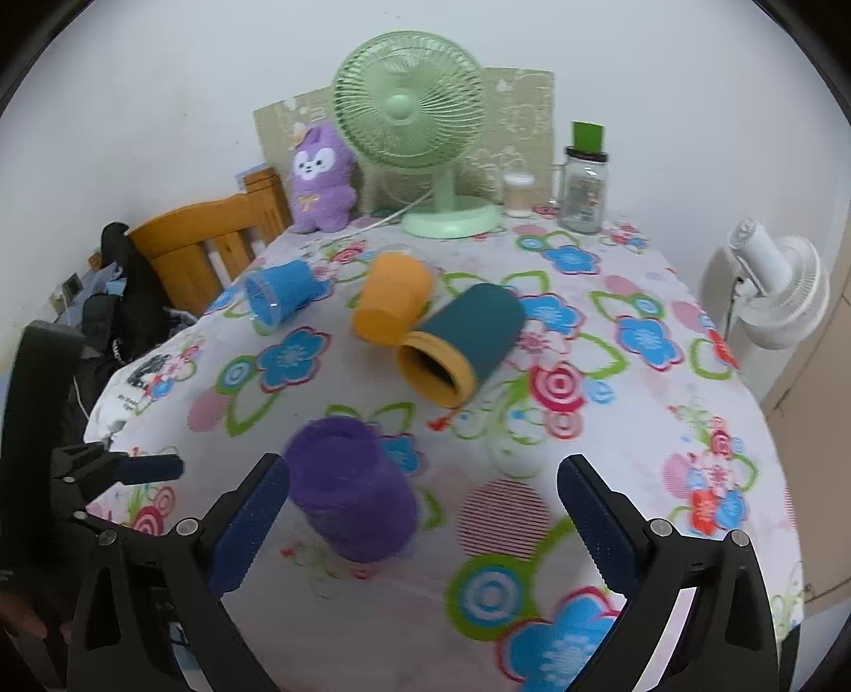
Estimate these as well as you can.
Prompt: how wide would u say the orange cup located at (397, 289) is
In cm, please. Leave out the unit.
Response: 6.1

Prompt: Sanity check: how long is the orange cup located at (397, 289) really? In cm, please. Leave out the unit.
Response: 9.1

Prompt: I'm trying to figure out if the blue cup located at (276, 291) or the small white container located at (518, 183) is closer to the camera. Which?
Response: blue cup

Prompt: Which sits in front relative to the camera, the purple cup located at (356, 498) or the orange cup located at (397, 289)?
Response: purple cup

